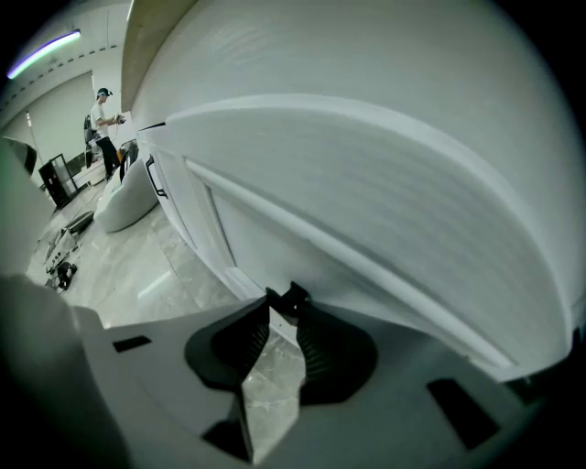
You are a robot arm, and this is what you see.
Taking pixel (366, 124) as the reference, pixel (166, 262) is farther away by 64.1 cm.
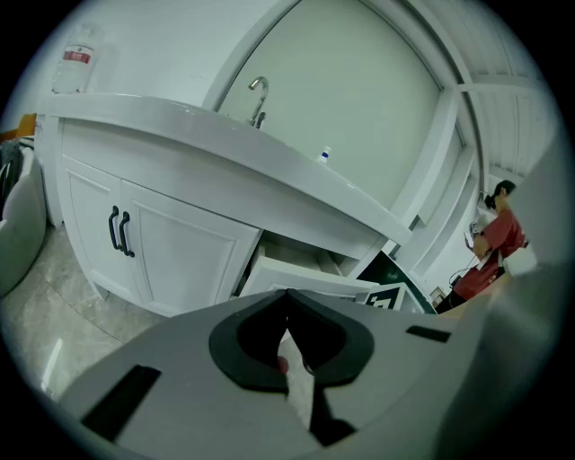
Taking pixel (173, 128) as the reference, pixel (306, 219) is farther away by 13.0 cm.
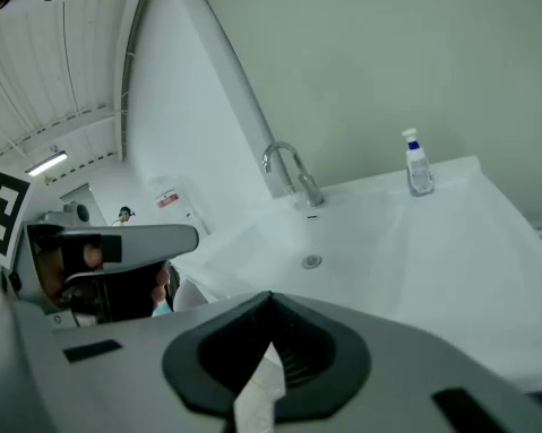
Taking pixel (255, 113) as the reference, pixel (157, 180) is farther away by 67.3 cm.
